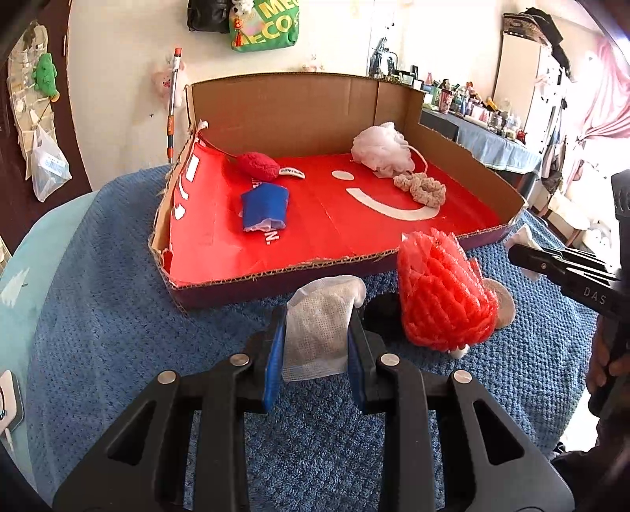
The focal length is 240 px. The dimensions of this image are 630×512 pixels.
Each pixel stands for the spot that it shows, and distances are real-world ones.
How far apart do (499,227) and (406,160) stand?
16.9 centimetres

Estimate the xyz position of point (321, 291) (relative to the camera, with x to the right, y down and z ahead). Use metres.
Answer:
(0.005, 0.020, 0.119)

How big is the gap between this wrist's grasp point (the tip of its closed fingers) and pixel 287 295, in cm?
4.8

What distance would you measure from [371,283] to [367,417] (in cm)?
10.4

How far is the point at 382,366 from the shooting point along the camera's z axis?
2.87 inches

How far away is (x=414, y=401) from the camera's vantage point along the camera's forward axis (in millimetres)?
56

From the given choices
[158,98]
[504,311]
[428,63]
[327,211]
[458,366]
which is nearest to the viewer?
[458,366]

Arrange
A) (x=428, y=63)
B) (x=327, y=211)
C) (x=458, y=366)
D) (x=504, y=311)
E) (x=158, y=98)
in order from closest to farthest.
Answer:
(x=458, y=366), (x=504, y=311), (x=327, y=211), (x=158, y=98), (x=428, y=63)

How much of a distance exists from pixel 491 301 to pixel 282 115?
33.3 centimetres

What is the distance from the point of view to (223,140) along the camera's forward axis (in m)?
0.305

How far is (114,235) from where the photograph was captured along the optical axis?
20.6 cm

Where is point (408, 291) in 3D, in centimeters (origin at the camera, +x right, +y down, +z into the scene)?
(5.4, 2.2, 12.8)

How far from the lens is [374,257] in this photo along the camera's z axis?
15.4cm

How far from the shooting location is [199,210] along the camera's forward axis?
0.205 meters

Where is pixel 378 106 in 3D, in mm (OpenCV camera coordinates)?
(107, -234, 333)

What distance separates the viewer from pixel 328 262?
0.481 feet

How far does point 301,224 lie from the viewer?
233mm

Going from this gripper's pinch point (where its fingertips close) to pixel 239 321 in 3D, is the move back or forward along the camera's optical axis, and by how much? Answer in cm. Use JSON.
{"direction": "forward", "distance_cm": 2.5}

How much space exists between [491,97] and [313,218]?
2.340 m

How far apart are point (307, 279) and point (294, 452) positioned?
0.357 ft

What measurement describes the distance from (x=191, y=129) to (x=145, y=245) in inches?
6.32

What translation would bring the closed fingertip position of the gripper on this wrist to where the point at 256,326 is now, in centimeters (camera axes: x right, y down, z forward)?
(-3.8, 1.6, 2.4)

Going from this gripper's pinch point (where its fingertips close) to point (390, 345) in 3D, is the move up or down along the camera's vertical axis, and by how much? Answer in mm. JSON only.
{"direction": "down", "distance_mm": 30}

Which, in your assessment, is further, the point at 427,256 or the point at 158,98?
the point at 158,98

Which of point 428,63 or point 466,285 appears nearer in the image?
point 466,285

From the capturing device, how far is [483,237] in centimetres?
20.1

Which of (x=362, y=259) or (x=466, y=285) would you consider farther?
(x=362, y=259)
